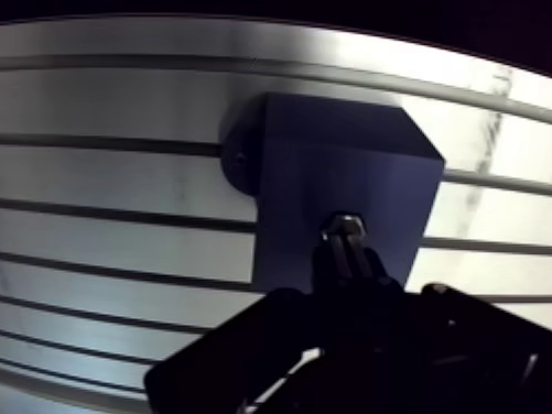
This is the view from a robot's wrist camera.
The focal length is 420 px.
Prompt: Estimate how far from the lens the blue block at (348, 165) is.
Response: Around 0.163 m.

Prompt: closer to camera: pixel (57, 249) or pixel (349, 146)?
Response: Should be pixel (349, 146).

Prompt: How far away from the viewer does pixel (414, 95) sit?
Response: Maybe 0.220 m.

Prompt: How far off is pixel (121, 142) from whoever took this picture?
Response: About 0.238 m.

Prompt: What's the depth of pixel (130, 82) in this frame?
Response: It's about 0.215 m away.

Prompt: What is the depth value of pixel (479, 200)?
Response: Approximately 0.250 m.

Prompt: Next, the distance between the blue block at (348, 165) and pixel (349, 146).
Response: Just about 0.007 m.

